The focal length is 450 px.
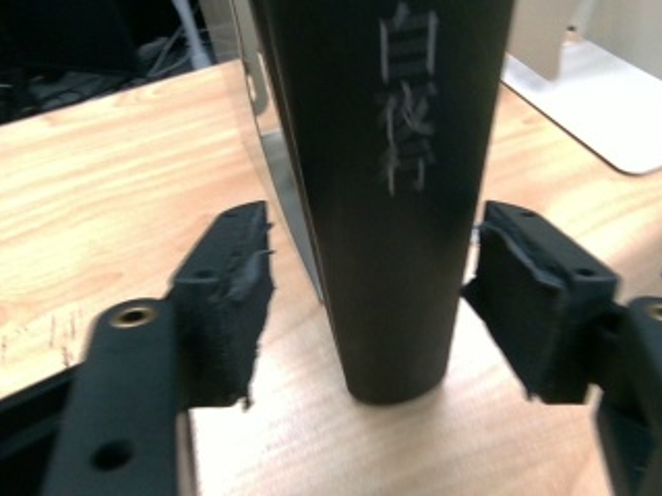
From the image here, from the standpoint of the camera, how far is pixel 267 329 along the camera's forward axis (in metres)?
0.189

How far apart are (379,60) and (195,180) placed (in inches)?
8.42

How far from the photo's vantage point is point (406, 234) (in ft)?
0.325

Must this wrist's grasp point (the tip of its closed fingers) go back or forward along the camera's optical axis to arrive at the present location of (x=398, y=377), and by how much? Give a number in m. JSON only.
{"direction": "forward", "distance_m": 0.033}

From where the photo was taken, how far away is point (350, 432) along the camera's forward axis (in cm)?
15.7

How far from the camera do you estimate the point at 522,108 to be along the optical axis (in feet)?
0.904

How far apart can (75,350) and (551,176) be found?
24.1cm

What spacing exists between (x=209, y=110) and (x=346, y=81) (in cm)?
25.6

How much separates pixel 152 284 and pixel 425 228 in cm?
16.1

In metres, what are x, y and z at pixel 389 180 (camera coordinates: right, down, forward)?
(0.012, -0.014, 0.093)

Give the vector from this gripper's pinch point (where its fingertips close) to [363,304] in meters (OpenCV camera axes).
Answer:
(-0.005, 0.013, 0.008)

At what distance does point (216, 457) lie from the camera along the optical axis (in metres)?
0.157

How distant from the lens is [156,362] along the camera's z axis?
0.064m

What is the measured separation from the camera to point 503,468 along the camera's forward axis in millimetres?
144

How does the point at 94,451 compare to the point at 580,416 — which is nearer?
the point at 94,451

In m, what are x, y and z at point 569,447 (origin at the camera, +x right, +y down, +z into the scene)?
(0.080, 0.066, 0.146)

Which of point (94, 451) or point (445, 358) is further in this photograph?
point (445, 358)

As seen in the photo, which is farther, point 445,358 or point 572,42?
point 572,42

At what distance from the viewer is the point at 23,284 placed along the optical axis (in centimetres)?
22.2

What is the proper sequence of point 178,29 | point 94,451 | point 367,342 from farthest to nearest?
point 178,29 > point 367,342 > point 94,451

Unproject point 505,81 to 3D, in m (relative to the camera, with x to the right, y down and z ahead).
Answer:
(0.116, -0.111, 0.294)

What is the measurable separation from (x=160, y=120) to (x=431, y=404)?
25.7 cm

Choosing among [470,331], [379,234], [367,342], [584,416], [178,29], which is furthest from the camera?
[178,29]

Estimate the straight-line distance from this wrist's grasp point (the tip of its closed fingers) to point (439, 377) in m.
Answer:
0.069

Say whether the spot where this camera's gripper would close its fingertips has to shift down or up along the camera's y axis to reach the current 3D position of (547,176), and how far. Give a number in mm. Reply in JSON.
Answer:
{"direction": "up", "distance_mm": 40}

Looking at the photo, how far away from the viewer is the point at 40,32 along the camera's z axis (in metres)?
1.520
